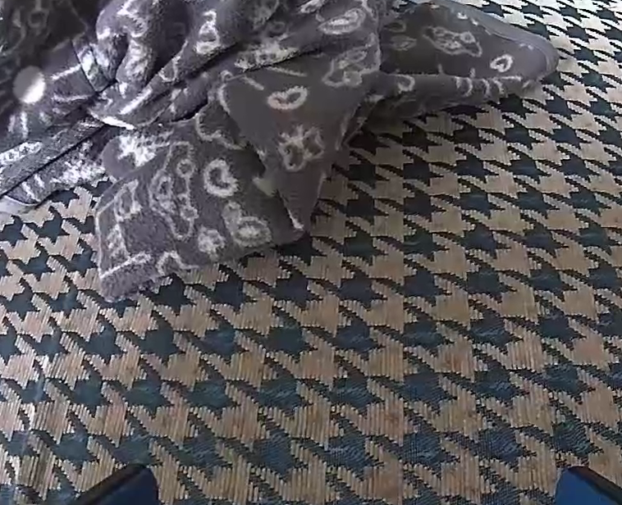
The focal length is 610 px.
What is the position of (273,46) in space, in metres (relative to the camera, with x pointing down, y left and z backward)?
(-0.083, 0.016, -0.236)

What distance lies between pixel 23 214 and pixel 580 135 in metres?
0.27

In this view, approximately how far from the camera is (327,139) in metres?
0.22

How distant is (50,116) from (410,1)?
0.23 meters

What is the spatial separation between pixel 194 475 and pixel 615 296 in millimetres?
168

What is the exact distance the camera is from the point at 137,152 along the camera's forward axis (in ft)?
0.81

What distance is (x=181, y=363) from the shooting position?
0.707 ft

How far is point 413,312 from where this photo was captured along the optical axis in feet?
0.72

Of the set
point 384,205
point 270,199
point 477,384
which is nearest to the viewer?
point 477,384

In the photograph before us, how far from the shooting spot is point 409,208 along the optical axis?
252mm

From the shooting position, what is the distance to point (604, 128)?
0.28 meters

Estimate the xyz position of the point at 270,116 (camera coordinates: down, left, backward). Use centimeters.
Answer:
(-5.1, 1.5, -22.3)

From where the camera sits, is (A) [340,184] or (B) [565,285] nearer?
(B) [565,285]

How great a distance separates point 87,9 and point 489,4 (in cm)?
24.1

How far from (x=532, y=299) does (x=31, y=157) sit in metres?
0.22

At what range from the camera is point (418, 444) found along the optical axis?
0.19m

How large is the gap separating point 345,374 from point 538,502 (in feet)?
0.26

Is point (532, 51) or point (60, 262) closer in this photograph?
point (60, 262)

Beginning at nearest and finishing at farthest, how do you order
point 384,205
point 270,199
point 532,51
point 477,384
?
point 477,384 < point 270,199 < point 384,205 < point 532,51

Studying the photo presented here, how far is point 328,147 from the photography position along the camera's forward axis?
22.5 cm

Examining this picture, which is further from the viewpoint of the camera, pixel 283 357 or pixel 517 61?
pixel 517 61

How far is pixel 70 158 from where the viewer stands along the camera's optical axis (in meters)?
0.27

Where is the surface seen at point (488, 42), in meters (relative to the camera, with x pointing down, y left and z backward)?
(-0.111, -0.090, -0.296)
